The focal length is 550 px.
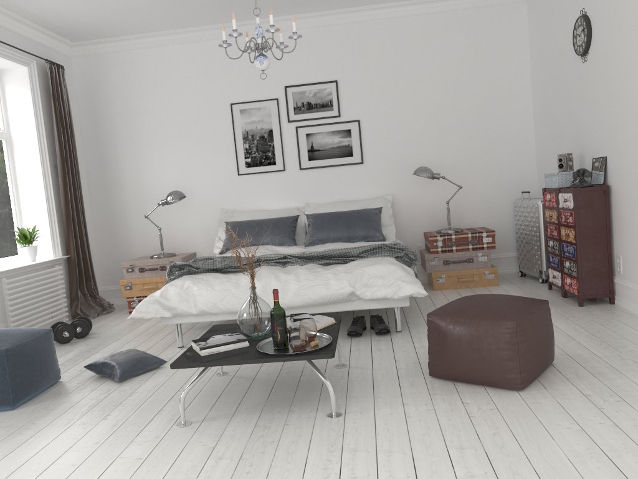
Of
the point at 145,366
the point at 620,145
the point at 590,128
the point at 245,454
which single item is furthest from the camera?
the point at 590,128

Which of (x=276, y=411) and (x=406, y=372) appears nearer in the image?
(x=276, y=411)

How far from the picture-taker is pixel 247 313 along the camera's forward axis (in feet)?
9.83

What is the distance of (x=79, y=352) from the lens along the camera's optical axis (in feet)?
14.5

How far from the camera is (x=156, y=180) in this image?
21.0ft

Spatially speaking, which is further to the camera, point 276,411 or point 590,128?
point 590,128

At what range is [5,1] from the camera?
4.90m

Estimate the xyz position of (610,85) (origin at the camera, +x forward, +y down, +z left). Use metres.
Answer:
(4.12, -1.14, -2.18)

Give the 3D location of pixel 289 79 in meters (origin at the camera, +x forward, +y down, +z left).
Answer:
(6.17, -1.78, 0.33)

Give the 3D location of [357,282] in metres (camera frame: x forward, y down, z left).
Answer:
(3.97, 0.31, -0.28)

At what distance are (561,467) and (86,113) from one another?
6.09m

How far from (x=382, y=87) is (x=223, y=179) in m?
2.06

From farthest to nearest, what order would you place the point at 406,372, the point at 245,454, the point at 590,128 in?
1. the point at 590,128
2. the point at 406,372
3. the point at 245,454

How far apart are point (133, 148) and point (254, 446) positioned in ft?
15.7

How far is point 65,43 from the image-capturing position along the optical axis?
6145mm

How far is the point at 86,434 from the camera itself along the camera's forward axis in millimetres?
2753

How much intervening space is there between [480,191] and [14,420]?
487cm

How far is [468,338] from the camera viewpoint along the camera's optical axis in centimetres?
284

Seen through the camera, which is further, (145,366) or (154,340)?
(154,340)

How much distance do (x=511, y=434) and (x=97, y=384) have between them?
254cm

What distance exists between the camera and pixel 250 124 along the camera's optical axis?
246 inches

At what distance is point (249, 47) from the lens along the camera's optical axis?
3752 mm

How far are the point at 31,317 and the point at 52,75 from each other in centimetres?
252
